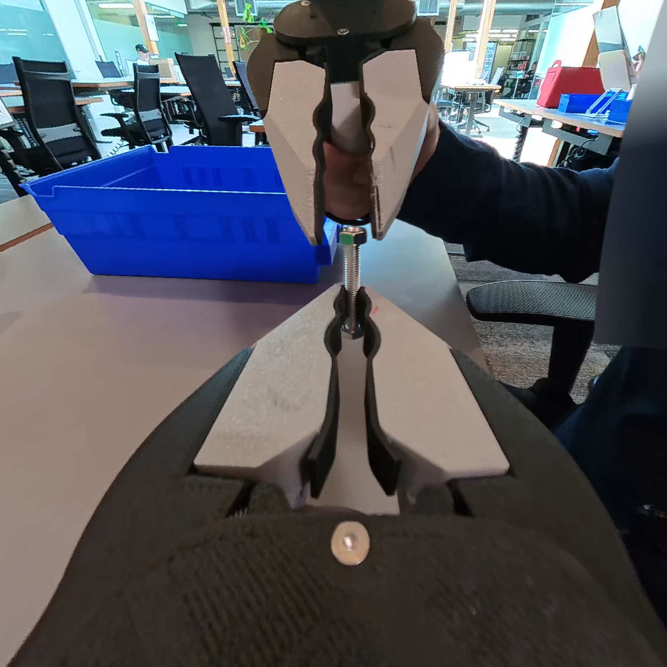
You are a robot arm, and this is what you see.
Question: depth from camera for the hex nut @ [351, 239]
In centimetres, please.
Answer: It's 11 cm away.

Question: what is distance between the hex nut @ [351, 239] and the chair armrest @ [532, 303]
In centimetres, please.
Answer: That's roughly 40 cm.

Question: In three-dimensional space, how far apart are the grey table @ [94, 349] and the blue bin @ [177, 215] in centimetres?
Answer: Roughly 14 cm in a straight line.

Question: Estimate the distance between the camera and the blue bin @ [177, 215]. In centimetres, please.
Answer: Estimated at 32 cm.

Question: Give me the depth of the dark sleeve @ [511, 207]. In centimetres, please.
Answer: The depth is 26 cm.

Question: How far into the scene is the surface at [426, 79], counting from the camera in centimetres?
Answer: It's about 13 cm away.

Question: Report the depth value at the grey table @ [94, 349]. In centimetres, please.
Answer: The grey table @ [94, 349] sits about 29 cm away.

